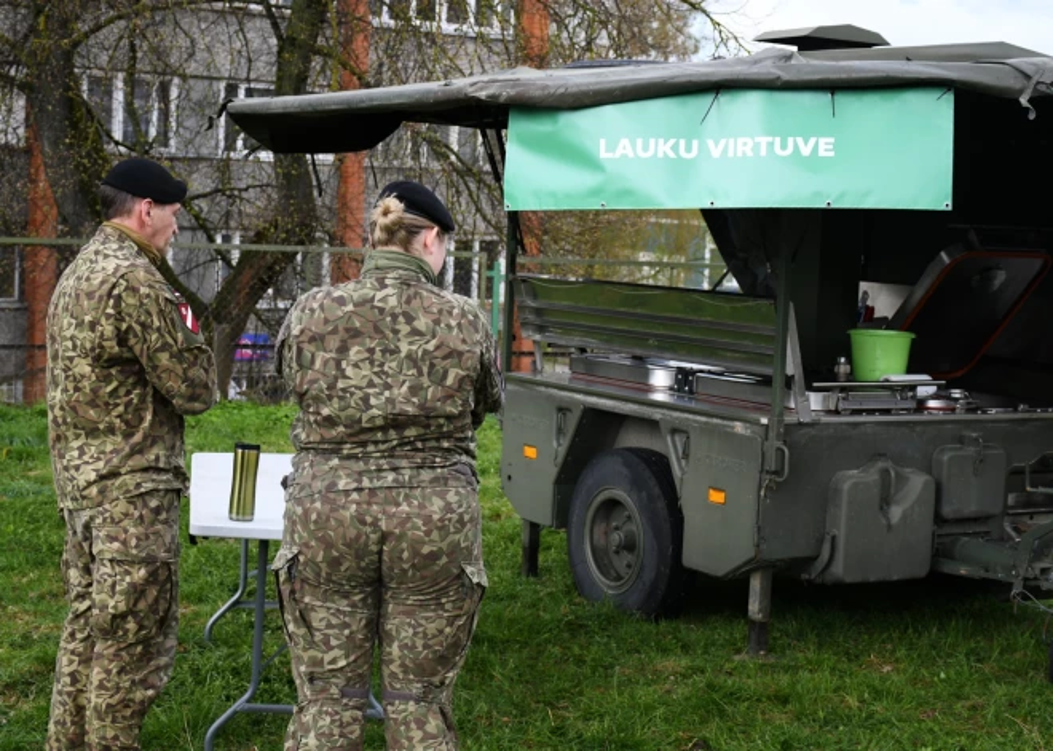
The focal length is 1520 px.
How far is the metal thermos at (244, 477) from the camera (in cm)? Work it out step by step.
Opposite edges: (247, 443), (240, 521)
Real span across the line of sight: about 25.3 cm
Span in the image = sqrt((247 - 240)^2 + (521 - 443)^2) = 78 px
Depth = focal length * real span / span in the image = 1520 * 25.3 / 78 = 493.0 cm
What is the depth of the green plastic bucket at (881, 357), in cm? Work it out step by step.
Opposite edges: (849, 335), (915, 335)
Real span across the line of sight: about 28.5 cm
Span in the image = 915 - 849 = 66 px
Depth = focal length * real span / span in the image = 1520 * 28.5 / 66 = 656.4 cm
